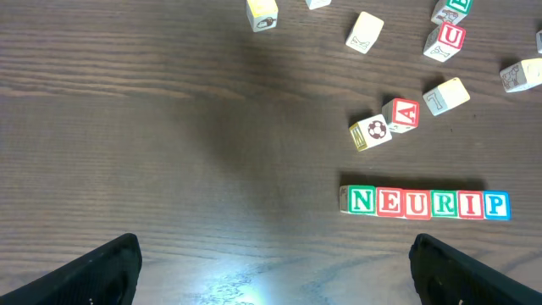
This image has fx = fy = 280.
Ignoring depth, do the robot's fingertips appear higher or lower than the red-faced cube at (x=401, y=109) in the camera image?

Lower.

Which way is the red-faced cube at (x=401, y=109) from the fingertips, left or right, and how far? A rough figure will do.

Right by 14 cm.

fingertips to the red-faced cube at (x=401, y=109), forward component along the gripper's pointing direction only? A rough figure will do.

Approx. 22 cm.

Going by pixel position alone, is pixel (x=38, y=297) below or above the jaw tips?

Below.

